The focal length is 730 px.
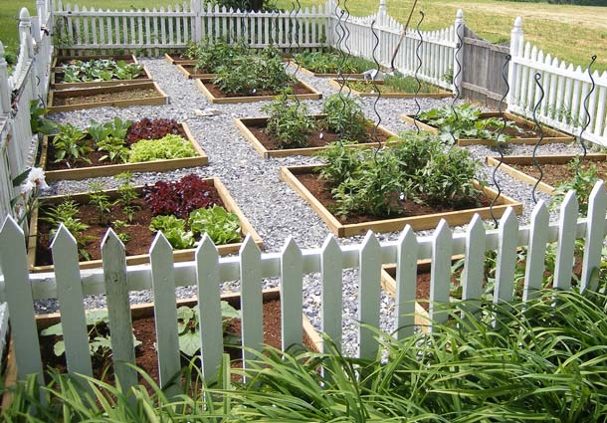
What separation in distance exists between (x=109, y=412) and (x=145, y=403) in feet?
0.44

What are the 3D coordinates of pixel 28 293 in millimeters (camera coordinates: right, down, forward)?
(-1127, 334, 2977)

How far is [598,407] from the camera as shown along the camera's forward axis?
2.89 m

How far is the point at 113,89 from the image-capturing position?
38.2 ft

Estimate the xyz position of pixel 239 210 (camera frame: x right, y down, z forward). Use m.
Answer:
(-0.53, -0.01, 6.05)

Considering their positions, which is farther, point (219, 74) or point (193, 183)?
point (219, 74)

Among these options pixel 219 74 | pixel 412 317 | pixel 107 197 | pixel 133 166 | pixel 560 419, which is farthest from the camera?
pixel 219 74

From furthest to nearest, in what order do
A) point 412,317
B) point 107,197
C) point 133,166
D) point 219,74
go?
point 219,74 → point 133,166 → point 107,197 → point 412,317

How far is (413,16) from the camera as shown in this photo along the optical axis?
27016 mm

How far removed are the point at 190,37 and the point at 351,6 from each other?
1606 centimetres

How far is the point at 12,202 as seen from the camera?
499 centimetres

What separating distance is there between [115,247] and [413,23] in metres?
23.6

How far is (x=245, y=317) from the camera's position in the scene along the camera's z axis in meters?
3.21

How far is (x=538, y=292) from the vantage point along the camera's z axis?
145 inches

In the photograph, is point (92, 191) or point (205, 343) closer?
point (205, 343)

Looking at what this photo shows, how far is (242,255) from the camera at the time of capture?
3092 mm

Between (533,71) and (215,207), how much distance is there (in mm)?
5935

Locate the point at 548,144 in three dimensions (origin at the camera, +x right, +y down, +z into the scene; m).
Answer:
(3.08, -0.84, 9.12)

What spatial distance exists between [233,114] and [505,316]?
722 cm

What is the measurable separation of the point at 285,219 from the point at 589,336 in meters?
3.36

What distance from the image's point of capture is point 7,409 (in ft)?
9.23

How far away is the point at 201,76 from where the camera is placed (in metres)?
13.0
